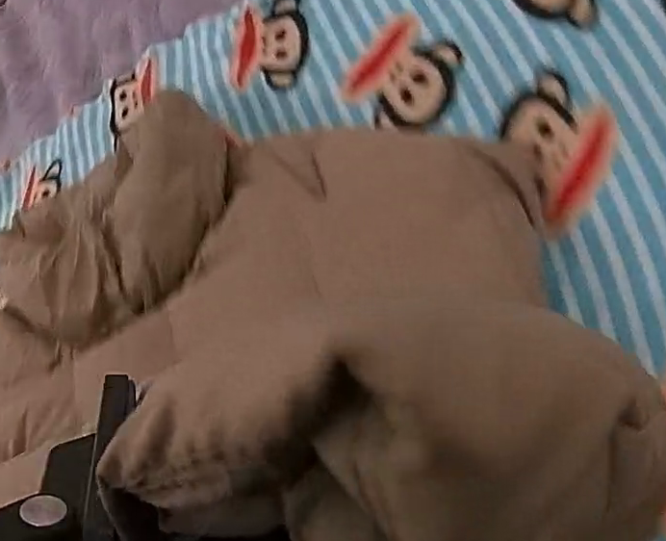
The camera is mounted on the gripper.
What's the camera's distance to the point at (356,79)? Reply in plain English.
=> The distance between the lens and the point at (356,79) is 354 mm.
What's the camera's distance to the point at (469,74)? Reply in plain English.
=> The distance between the lens and the point at (469,74) is 320 mm.
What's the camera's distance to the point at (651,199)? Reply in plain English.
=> The distance between the lens and the point at (651,199) is 265 mm.
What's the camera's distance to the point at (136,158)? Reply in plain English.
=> The distance between the lens and the point at (136,158) is 363 mm.
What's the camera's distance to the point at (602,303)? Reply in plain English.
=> The distance between the lens and the point at (602,303) is 272 mm.
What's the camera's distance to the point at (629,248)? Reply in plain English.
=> The distance between the lens and the point at (629,248) is 268 mm.
